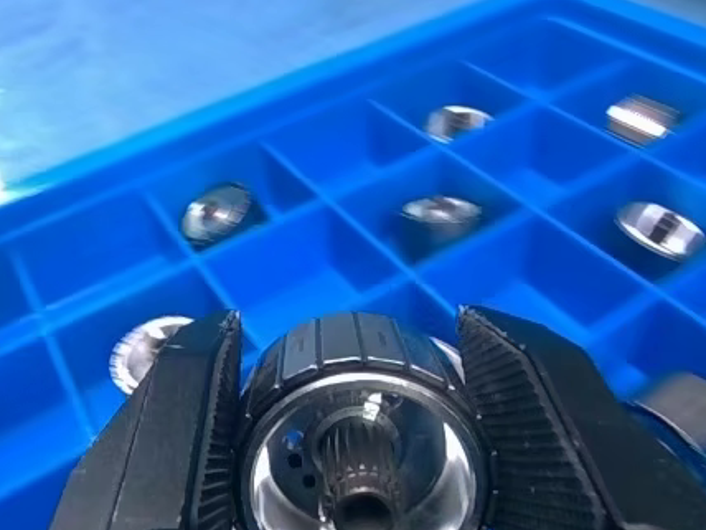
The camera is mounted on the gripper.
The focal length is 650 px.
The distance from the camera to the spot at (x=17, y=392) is 20 cm.
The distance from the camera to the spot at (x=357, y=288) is 25 cm.
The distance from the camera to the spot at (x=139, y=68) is 40 cm.
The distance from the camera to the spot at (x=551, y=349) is 8 cm.
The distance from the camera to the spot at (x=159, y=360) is 8 cm.
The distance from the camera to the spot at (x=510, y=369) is 8 cm.
